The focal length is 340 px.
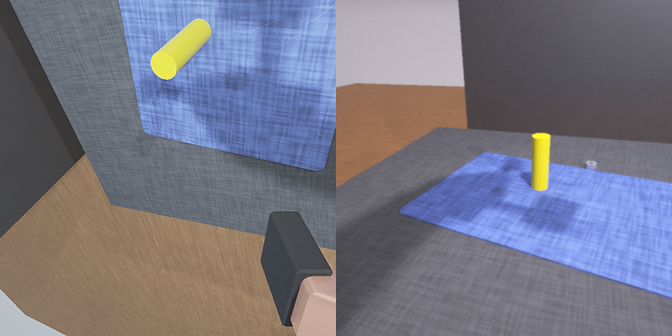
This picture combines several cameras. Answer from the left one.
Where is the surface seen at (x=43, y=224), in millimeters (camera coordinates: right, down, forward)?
(-993, 453, 2659)

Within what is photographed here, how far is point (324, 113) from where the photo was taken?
37.3 centimetres

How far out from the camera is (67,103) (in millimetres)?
569

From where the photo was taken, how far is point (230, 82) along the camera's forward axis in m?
0.401

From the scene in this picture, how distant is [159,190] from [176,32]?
0.294 metres

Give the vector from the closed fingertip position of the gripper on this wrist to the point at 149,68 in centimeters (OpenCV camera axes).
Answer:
(-1.3, -15.1, 34.7)

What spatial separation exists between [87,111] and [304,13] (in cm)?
36.0

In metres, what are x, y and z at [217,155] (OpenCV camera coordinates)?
(0.073, -0.019, 0.488)

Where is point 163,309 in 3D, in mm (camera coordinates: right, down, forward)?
(-36, 1107, 2633)

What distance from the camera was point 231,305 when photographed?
2082mm

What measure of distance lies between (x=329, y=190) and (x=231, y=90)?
0.183 meters

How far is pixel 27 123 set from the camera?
0.781 metres

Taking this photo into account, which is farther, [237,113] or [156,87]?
[156,87]

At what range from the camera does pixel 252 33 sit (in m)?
0.353

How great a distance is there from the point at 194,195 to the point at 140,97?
19.3cm

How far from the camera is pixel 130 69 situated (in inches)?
18.13

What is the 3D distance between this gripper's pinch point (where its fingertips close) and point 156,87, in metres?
0.384

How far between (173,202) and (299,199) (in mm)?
224

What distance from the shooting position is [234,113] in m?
0.427

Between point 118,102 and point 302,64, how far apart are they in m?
0.269

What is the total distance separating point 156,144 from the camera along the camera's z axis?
53.4cm
